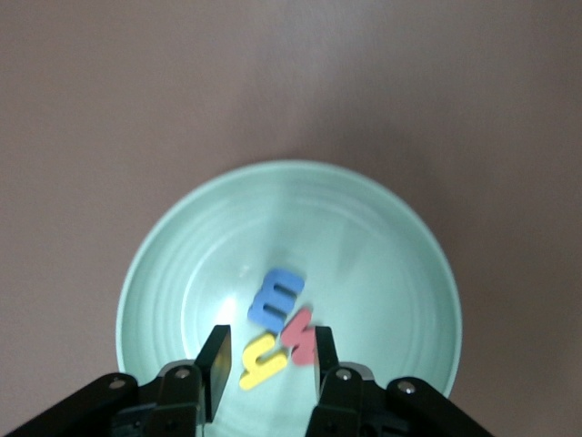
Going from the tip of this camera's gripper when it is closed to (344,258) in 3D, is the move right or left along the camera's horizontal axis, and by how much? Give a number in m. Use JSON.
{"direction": "right", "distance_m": 0.042}

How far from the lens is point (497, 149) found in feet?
0.76

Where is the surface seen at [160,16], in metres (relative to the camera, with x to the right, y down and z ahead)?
(-0.084, -0.129, 0.220)

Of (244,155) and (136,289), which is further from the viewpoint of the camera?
(244,155)

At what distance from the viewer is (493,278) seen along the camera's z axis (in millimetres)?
236

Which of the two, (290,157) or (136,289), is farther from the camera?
(290,157)

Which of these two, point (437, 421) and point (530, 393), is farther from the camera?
point (530, 393)

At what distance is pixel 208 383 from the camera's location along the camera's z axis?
4.82 inches

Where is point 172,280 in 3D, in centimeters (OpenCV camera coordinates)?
(-7.5, 3.6, 21.7)

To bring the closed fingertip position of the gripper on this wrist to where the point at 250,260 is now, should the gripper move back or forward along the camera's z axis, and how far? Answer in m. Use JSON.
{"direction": "forward", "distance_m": 0.059}

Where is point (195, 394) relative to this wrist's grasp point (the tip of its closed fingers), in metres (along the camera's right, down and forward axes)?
(-0.018, -0.012, -0.063)

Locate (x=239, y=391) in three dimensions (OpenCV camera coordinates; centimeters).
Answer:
(-3.5, 11.0, 22.7)

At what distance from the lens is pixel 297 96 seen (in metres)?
0.23

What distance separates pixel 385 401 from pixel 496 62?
0.23 metres

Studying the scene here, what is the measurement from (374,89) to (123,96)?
0.16m

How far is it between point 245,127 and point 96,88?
0.10 meters

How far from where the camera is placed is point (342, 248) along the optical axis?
8.83 inches

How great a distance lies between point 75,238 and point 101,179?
0.04 metres

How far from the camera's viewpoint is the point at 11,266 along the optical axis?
222 mm

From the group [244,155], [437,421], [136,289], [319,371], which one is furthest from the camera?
[244,155]

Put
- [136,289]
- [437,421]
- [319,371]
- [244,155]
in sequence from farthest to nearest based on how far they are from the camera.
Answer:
[244,155] > [136,289] > [319,371] > [437,421]

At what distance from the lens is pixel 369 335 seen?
0.23 meters

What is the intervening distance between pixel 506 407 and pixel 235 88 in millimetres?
281

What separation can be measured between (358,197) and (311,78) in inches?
3.27

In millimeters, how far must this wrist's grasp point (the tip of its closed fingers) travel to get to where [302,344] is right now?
62

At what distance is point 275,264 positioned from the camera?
22.4cm

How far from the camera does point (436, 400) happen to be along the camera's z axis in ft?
0.34
